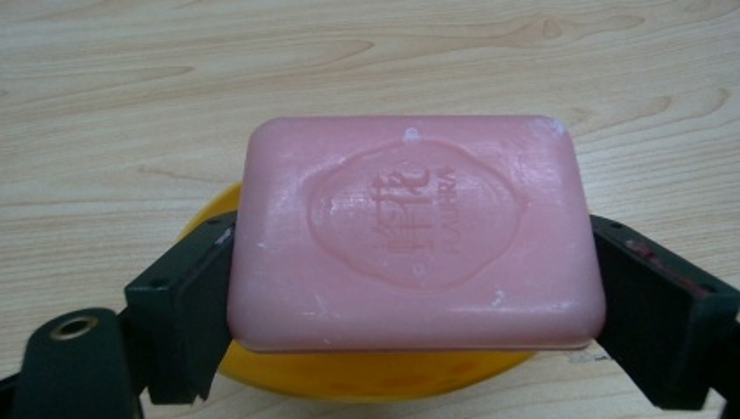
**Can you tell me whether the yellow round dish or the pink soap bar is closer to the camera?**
pink soap bar

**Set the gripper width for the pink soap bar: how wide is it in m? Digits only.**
0.049

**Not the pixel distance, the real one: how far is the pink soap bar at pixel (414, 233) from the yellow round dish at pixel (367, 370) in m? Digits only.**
0.047

